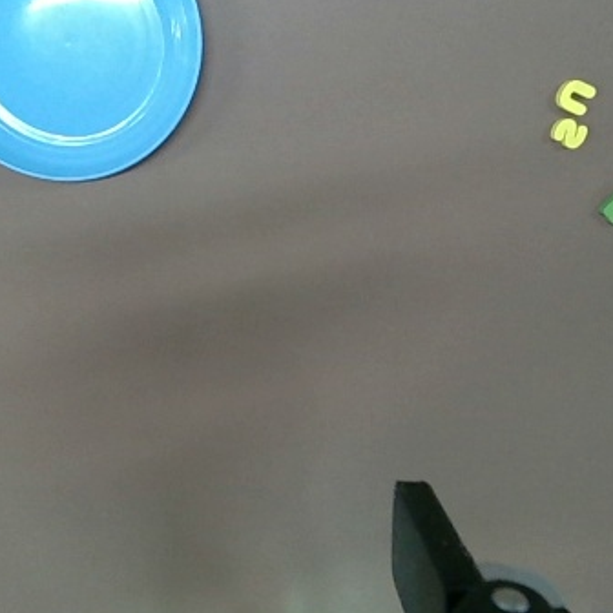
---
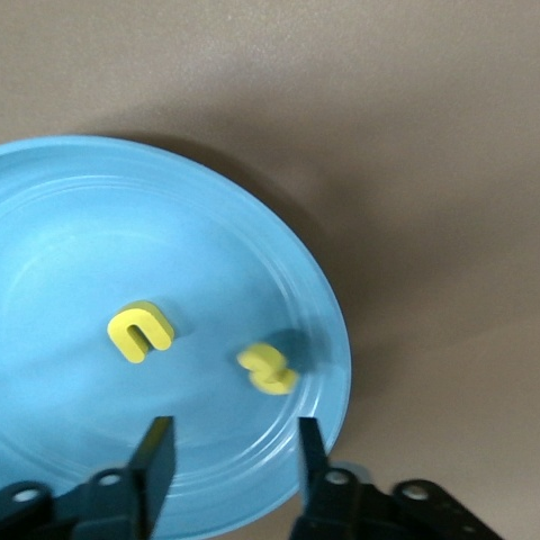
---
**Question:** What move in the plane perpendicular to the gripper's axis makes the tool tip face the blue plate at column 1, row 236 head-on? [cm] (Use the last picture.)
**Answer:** That's 9.4 cm left and 7.6 cm up.

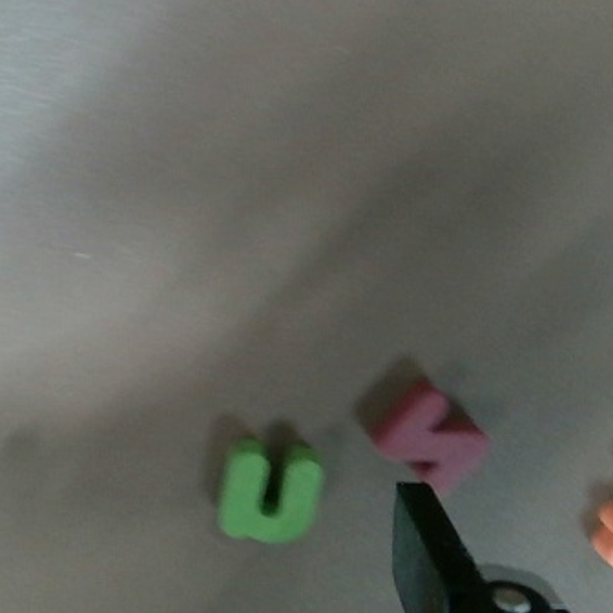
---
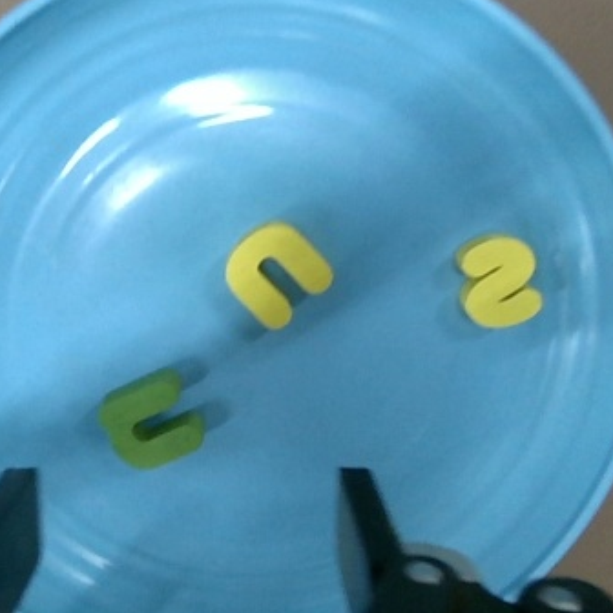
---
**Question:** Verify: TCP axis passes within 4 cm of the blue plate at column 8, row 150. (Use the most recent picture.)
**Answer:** no

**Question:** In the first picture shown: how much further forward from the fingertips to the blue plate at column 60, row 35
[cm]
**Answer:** 36.1 cm in the pointing direction.

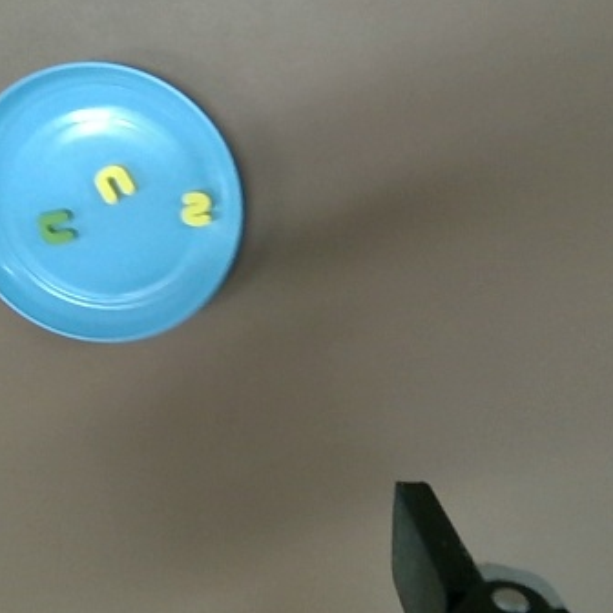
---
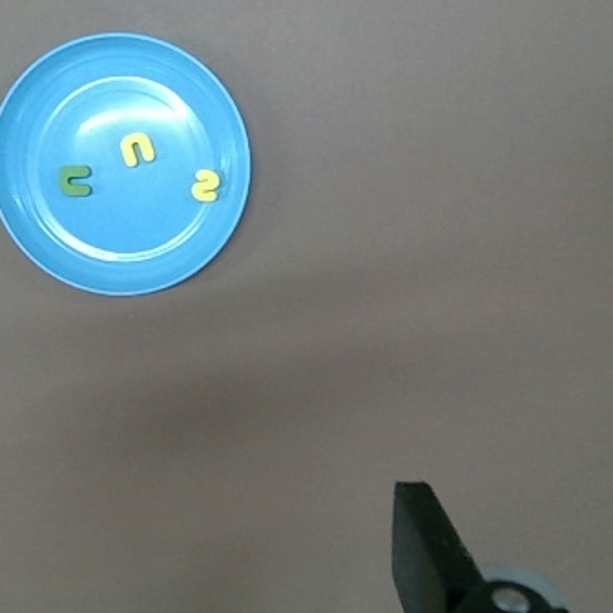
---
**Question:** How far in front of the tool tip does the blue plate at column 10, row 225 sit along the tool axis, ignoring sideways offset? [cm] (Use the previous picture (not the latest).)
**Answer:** Estimated 34.6 cm.

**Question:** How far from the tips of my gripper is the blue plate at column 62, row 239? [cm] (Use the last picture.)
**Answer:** About 41.1 cm straight-line.

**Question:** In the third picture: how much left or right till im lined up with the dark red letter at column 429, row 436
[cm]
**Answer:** 6.2 cm right, approximately.

